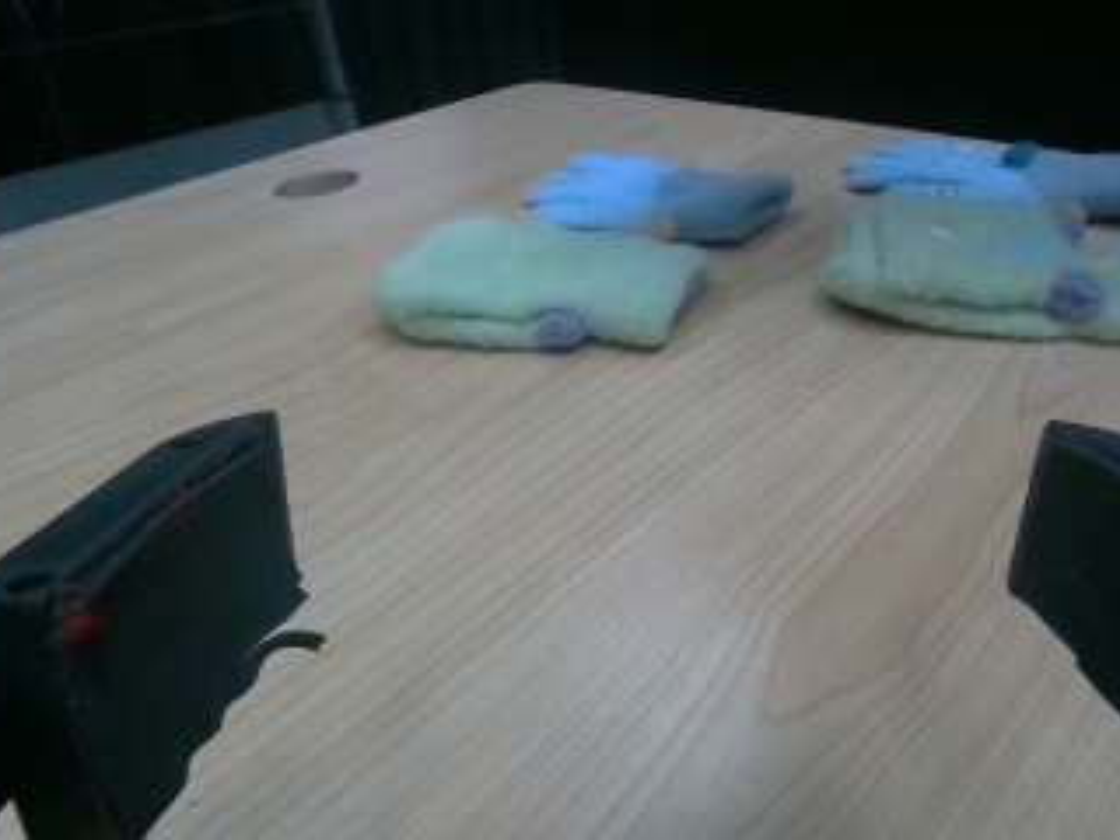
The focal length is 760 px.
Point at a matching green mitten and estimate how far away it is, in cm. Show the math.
Location: (502, 285)
Edge pixels: (384, 273), (687, 300)
Apparent span = sqrt((687 - 384)^2 + (300 - 273)^2) = 304 px
Physical span: about 10.7 cm
Depth = focal length * physical span / apparent span = 760 * 10.7 / 304 = 26.7 cm
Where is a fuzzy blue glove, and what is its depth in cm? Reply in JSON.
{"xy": [635, 194], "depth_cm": 35.4}
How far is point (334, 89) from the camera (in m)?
1.57
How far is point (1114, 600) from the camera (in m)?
0.08
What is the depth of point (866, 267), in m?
0.25
